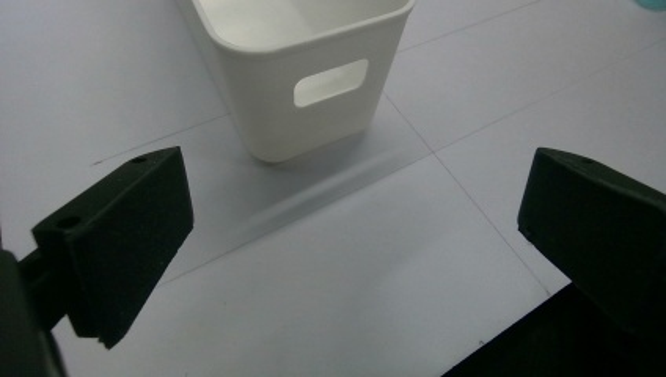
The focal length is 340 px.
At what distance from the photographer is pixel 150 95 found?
0.24 meters

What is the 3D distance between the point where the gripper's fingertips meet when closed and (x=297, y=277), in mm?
96

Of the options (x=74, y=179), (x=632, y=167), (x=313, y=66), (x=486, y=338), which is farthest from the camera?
(x=632, y=167)

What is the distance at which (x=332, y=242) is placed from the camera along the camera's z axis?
0.639 ft

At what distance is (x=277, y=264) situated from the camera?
0.612ft

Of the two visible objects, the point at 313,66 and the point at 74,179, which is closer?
the point at 313,66

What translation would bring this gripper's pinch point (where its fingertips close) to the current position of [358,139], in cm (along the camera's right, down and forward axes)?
(1.3, -2.9, 12.3)

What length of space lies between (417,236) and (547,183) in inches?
4.85

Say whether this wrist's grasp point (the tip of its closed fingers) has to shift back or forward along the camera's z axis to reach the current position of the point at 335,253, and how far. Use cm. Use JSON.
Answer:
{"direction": "forward", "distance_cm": 8.4}

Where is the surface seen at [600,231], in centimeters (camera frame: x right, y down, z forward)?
(5.3, 0.9, 6.7)

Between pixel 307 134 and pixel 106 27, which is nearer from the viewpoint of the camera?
pixel 307 134

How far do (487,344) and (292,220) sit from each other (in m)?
0.12

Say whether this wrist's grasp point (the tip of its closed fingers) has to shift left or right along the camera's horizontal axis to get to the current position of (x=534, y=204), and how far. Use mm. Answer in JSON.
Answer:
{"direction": "right", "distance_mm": 46}

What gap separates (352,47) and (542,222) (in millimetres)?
108

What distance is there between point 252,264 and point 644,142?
11.29 inches

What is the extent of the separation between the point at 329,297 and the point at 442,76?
7.47 inches

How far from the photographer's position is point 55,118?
22.3cm

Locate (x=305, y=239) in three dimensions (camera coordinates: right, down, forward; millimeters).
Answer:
(-16, 29, 195)

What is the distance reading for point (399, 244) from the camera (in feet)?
0.65

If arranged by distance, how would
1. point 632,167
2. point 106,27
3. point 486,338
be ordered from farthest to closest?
point 106,27, point 632,167, point 486,338

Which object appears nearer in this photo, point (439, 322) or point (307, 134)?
point (439, 322)

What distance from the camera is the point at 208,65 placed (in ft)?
0.84

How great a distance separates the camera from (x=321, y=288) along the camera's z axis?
182 mm

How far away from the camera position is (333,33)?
140 mm

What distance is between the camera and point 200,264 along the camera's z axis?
0.18 meters

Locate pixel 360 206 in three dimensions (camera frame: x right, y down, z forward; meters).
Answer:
(0.016, 0.011, 0.207)

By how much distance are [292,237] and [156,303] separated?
7.7 cm
